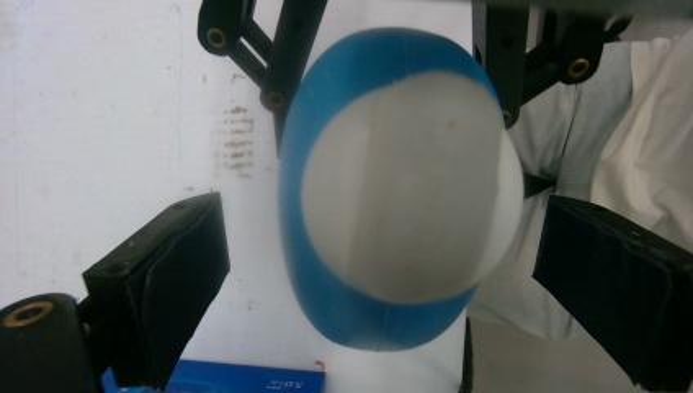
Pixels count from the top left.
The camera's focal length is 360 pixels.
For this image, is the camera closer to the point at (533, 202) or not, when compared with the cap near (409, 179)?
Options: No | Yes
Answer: No
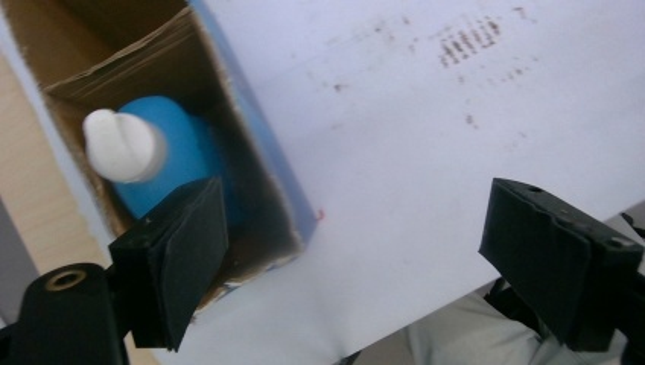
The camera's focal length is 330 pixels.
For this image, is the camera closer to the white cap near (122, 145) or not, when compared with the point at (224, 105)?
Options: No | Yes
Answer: Yes
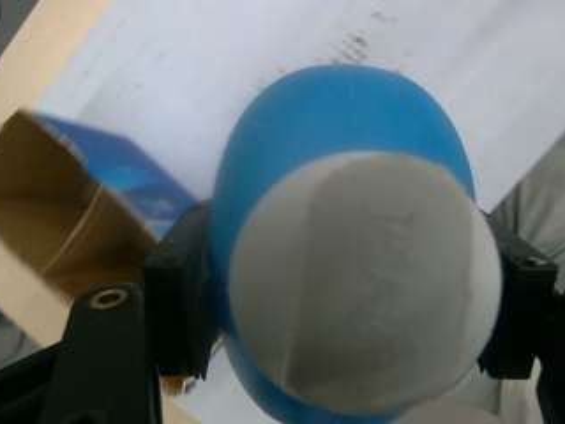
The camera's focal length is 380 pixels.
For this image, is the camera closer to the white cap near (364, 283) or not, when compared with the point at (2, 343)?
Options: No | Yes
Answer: Yes
